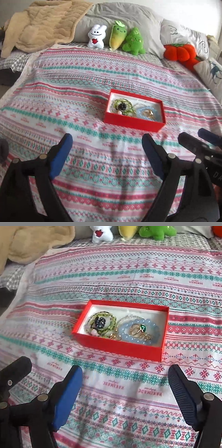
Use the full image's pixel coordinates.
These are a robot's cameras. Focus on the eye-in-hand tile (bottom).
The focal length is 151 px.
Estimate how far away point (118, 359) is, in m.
0.293
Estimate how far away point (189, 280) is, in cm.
38.4
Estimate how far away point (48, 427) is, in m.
0.056
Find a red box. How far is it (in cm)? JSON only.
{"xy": [118, 347], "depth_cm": 27.6}
